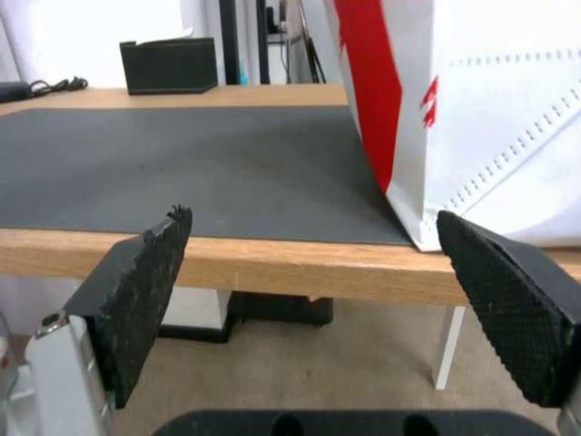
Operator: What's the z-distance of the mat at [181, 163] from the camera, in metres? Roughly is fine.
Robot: roughly 0.38 metres
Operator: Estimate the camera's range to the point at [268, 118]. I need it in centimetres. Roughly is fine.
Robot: roughly 53 centimetres
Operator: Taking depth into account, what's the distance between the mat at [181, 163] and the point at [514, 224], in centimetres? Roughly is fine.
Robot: roughly 35 centimetres
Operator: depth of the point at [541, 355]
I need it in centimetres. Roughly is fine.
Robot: roughly 7 centimetres
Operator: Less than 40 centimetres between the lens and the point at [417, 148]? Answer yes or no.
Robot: yes
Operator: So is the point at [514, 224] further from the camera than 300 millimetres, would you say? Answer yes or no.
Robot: no
